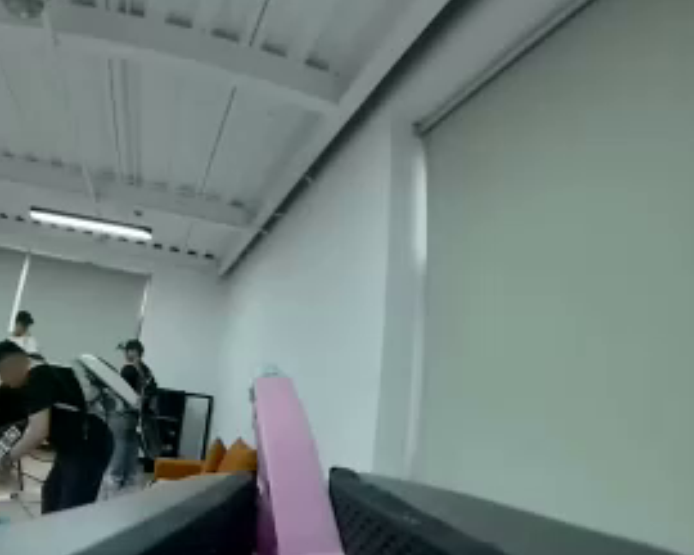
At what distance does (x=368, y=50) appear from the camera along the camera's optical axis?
5.477ft

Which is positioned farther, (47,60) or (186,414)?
(186,414)

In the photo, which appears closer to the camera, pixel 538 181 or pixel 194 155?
pixel 538 181

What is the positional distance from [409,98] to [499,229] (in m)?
0.785

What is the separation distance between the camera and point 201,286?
4301mm

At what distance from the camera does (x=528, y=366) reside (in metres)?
1.080

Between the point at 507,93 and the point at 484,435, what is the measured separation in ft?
3.863

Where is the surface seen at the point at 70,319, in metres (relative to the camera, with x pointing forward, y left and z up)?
(3.596, 2.987, -0.465)

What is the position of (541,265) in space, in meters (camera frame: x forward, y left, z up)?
(1.106, -0.573, 0.034)

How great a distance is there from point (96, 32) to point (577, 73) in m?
1.834

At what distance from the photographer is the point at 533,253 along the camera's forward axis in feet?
3.737

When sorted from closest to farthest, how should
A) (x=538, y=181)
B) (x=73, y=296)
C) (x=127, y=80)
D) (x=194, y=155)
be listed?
(x=538, y=181)
(x=127, y=80)
(x=194, y=155)
(x=73, y=296)

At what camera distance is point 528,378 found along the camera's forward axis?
1073 millimetres

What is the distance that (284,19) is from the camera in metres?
1.544

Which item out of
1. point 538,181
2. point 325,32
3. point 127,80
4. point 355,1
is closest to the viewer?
point 538,181

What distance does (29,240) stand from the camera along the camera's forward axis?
132.99 inches

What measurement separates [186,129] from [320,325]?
5.160 ft

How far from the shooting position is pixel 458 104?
1560 mm

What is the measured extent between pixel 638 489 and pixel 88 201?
12.563ft

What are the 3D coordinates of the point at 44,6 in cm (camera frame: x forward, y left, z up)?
(100.5, 107.8, 101.5)

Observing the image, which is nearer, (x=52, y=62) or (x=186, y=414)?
(x=52, y=62)

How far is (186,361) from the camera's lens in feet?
13.386

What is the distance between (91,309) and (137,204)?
1.662 m
